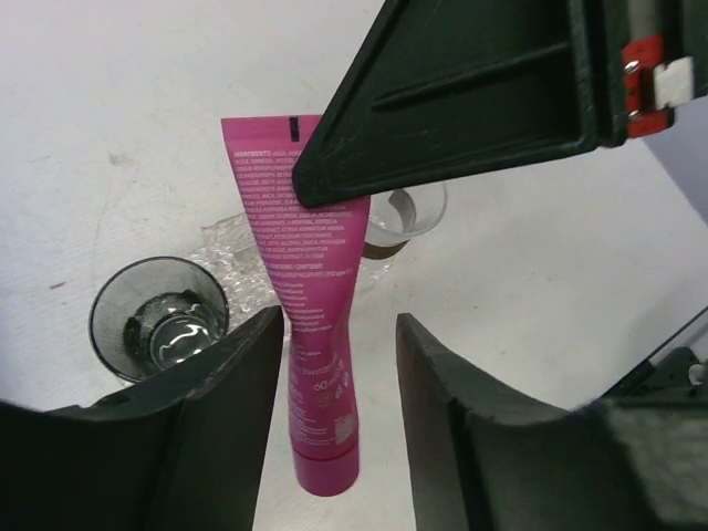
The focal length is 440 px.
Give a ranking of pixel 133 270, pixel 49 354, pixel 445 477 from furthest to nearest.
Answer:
pixel 49 354
pixel 133 270
pixel 445 477

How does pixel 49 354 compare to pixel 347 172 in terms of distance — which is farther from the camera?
pixel 49 354

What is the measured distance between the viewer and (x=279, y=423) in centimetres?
37.2

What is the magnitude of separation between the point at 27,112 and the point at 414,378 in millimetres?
473

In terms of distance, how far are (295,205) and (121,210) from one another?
32.7cm

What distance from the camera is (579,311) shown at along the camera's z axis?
1.569 ft

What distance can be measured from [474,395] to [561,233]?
487mm

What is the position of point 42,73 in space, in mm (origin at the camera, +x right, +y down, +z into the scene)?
(-301, -192, 419)

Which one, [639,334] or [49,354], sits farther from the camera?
[639,334]

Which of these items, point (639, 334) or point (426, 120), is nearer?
point (426, 120)

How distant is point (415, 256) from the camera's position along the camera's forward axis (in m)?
0.452

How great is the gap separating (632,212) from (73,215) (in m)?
0.622

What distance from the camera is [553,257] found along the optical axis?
19.39 inches

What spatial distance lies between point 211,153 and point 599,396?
0.472m

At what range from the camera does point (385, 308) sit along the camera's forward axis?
1.400 feet

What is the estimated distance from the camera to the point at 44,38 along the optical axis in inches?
16.95

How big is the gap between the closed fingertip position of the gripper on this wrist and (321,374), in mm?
20

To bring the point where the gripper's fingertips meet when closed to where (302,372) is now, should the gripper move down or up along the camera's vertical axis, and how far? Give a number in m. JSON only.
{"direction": "down", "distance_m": 0.018}

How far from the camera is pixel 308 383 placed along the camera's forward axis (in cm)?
15.2

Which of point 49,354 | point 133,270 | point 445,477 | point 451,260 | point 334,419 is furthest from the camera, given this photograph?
point 451,260

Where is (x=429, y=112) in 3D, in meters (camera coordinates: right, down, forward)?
(0.021, -0.042, 0.114)

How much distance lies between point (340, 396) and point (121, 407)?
0.325 feet

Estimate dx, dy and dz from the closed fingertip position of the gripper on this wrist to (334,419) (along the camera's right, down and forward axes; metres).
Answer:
(-0.001, 0.037, 0.009)

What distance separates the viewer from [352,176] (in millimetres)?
125

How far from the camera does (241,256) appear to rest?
407 mm

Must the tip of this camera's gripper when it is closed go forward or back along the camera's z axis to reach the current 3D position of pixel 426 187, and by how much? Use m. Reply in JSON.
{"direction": "forward", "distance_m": 0.216}

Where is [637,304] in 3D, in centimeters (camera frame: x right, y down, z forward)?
(33.2, 4.0, 50.0)
